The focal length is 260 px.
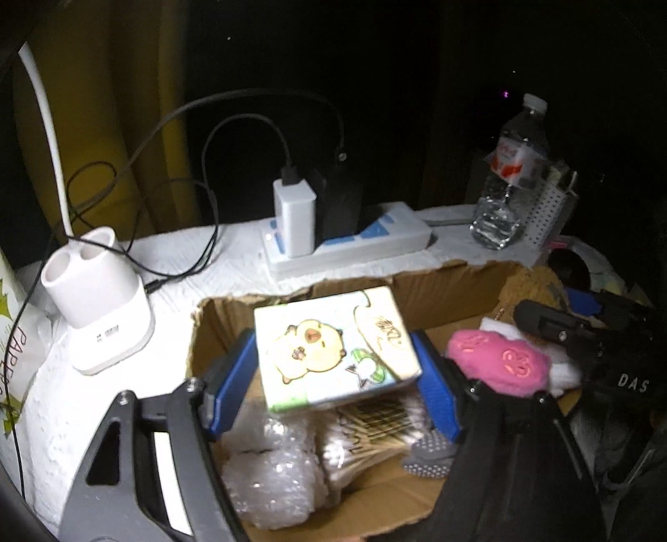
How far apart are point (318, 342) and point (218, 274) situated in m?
0.176

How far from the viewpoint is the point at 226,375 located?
0.079 meters

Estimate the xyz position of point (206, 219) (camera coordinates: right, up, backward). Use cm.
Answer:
(-23.0, 9.0, -42.5)

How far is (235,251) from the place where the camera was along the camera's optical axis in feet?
0.856

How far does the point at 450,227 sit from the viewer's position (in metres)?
0.344

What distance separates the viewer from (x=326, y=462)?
105mm

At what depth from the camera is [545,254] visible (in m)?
0.301

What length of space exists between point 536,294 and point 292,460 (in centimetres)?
22.4

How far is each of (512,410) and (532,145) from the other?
0.303 metres

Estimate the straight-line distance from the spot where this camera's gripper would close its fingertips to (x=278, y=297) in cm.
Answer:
3.8

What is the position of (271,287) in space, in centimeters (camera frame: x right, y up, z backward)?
(-5.6, -1.7, -23.4)

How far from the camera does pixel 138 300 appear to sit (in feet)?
0.611

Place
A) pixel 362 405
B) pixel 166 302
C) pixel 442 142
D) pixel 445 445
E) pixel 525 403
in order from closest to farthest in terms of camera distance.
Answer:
1. pixel 525 403
2. pixel 445 445
3. pixel 362 405
4. pixel 166 302
5. pixel 442 142

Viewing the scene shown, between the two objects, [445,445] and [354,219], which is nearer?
[445,445]

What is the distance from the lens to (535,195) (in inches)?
11.93

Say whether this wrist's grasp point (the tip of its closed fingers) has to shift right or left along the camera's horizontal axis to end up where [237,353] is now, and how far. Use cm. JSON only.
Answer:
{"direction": "left", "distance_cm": 3.7}

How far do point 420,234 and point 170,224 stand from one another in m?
0.402

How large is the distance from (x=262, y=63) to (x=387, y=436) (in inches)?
18.42

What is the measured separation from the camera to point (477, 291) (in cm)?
19.4

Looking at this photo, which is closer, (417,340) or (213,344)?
(417,340)

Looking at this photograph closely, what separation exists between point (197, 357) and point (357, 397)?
0.260 ft

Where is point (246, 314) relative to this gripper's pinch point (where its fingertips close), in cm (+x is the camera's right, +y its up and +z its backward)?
(-5.0, 0.8, -1.3)

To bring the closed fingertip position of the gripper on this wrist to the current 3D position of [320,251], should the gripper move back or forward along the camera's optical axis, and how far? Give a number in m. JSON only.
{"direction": "forward", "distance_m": 0.108}

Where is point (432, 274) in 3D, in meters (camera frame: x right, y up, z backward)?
(0.069, -0.004, -0.165)

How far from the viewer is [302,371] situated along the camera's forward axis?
91mm

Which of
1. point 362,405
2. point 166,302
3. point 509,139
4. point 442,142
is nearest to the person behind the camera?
point 362,405

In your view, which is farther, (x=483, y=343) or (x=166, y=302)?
(x=166, y=302)
